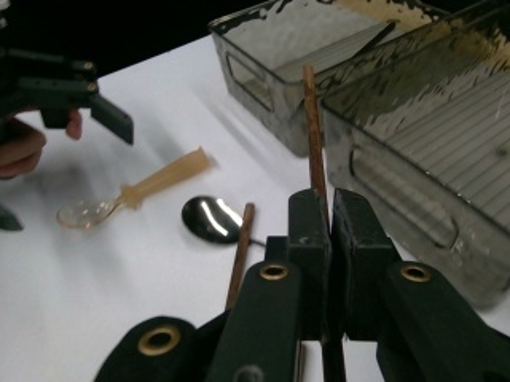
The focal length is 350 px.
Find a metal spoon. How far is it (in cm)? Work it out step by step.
Pixel: (211, 218)
Edge pixels: (184, 219), (241, 219)
Size in the image = 241 − 184 = 57 px
True size ≈ 4.3 cm
Depth = focal length × true size / size in the image = 350 × 4.3 / 57 = 26.4 cm
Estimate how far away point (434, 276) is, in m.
0.067
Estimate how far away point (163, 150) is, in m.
0.345
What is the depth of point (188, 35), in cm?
56.1
